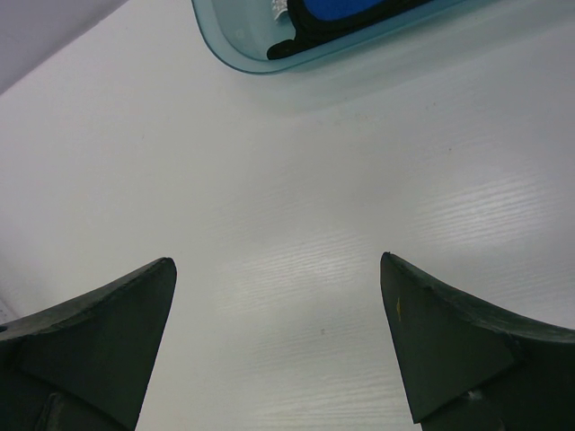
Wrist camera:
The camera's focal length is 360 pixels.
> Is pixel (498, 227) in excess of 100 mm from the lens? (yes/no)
Yes
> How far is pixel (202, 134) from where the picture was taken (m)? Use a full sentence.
The distance between the lens and pixel (202, 134) is 0.393 m.
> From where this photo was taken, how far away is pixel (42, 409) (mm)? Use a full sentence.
Pixel (42, 409) is at a depth of 70 mm.
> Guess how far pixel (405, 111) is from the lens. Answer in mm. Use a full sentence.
Relative to the camera, pixel (405, 111) sits at a depth of 300 mm.
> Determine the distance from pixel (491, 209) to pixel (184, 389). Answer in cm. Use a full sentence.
The distance from pixel (491, 209) to pixel (184, 389) is 34.4 cm.
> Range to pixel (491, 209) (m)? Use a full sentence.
Pixel (491, 209) is at a depth of 0.267 m.
